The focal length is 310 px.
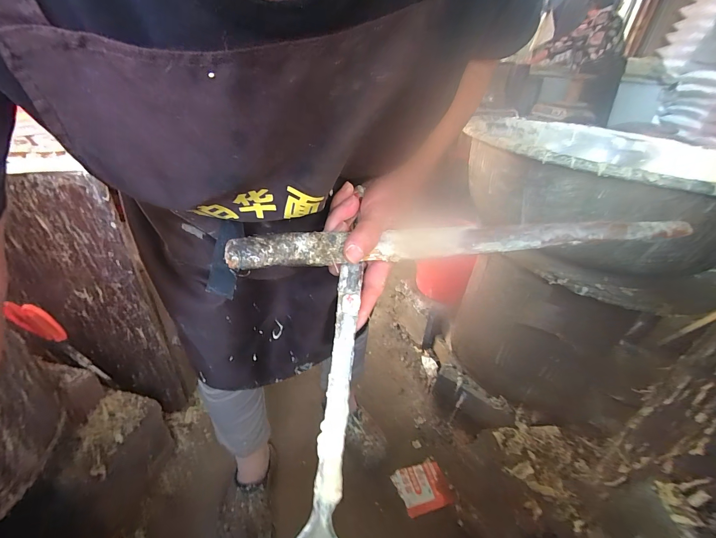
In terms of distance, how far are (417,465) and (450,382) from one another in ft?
0.745

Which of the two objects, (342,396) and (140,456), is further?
(140,456)

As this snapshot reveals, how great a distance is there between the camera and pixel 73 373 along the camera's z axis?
629mm

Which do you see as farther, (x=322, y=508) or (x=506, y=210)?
(x=506, y=210)

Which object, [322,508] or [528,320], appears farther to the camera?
[528,320]

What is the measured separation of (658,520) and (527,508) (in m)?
0.264

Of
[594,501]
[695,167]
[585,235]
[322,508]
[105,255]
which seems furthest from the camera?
[695,167]

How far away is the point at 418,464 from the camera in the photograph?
2.669ft

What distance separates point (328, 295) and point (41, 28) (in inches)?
16.75

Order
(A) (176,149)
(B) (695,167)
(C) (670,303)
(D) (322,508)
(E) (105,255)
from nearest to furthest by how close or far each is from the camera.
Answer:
(A) (176,149) < (D) (322,508) < (C) (670,303) < (E) (105,255) < (B) (695,167)

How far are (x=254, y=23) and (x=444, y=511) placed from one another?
92.9 cm

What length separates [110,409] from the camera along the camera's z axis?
658 millimetres

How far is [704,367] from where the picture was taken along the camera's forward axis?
0.369 meters

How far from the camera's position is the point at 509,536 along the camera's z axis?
0.655m

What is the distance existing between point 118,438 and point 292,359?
0.396 meters

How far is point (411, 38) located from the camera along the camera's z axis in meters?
0.187

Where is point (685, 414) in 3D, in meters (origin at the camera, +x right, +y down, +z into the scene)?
(0.382, 0.169, 0.367)

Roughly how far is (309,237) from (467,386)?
724mm

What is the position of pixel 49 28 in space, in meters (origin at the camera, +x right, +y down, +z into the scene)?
(-0.134, -0.104, 0.136)

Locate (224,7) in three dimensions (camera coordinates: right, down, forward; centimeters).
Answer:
(-5.9, -11.6, 14.0)

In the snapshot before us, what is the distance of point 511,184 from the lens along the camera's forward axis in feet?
1.829

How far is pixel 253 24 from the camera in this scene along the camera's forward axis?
0.145 meters

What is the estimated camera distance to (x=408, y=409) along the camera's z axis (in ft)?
3.179
